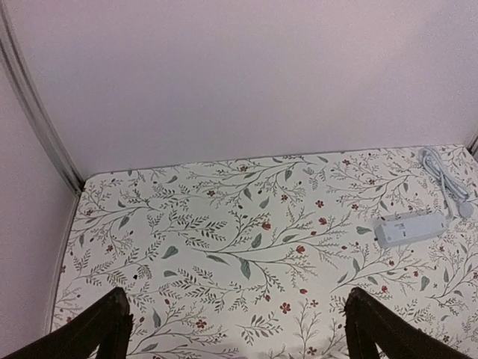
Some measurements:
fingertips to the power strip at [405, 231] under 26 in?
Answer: Yes
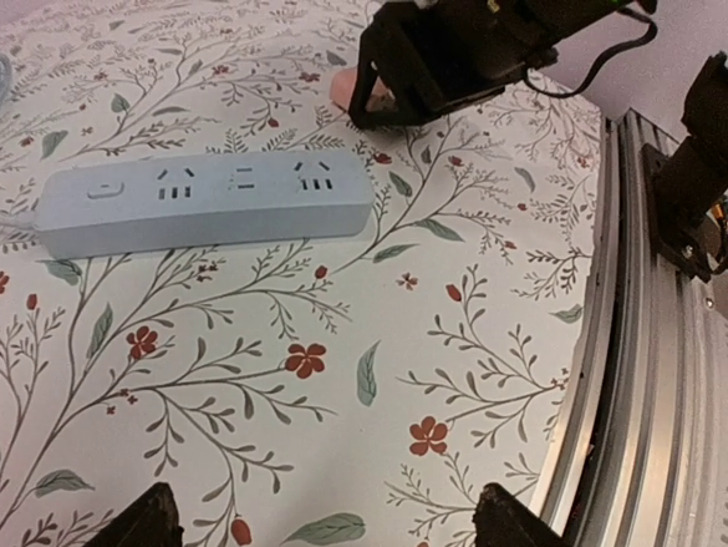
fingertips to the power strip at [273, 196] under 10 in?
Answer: Yes
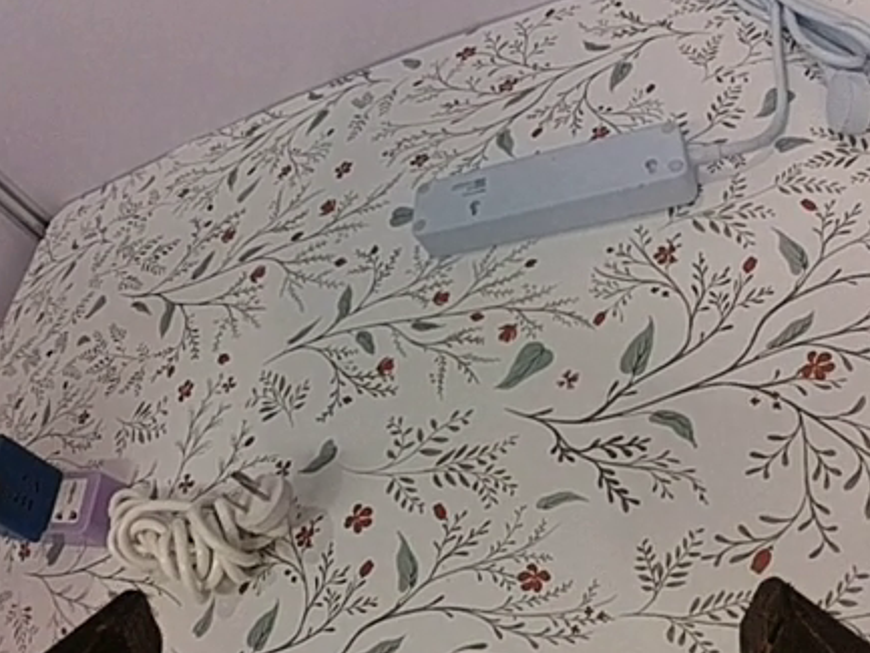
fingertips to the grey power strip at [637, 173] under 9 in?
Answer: No
